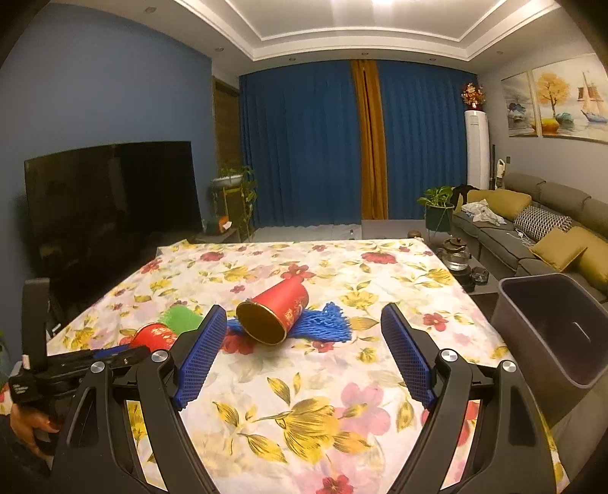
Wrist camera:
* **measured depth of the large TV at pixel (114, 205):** 100.3cm
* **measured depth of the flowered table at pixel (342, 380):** 22.5cm
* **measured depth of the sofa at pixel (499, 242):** 135.4cm
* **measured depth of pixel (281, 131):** 299.1cm
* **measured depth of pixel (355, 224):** 321.5cm
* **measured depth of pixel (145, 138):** 132.5cm
